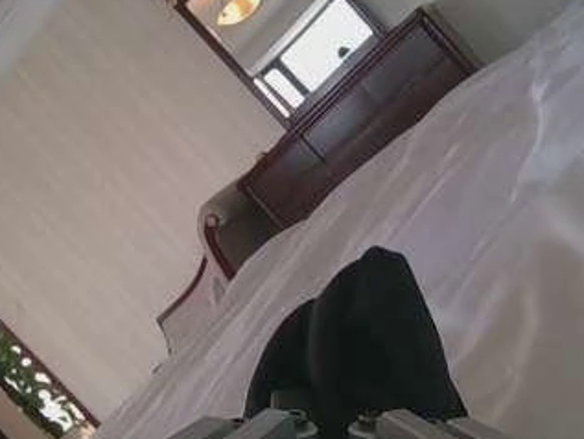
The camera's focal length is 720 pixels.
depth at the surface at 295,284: 0.9 m
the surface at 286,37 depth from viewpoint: 3.6 m
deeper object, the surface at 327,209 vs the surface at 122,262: The surface at 122,262
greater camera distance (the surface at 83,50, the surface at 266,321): The surface at 83,50
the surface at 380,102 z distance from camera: 3.1 m
